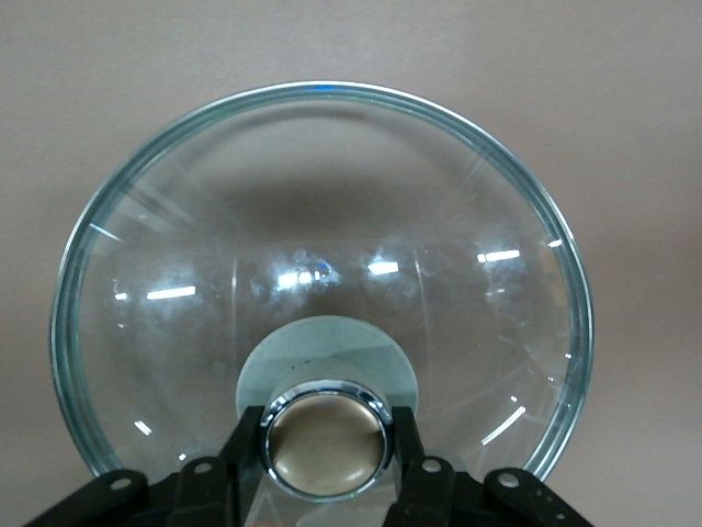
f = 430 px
[INFO] camera range to the spot at pixel [12, 388] (cm): 23.4
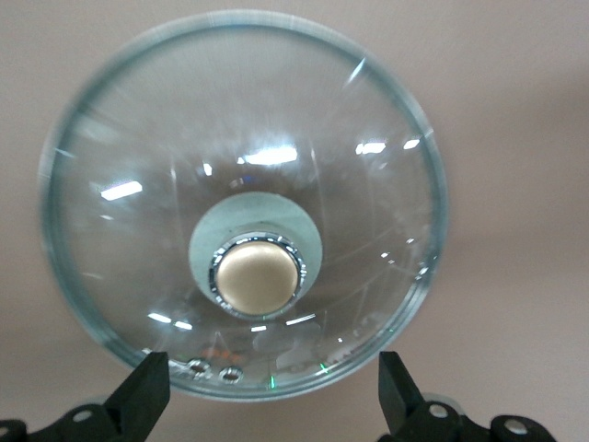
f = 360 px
[INFO] camera range to the spot at pixel [386, 98] (cm): 20.9
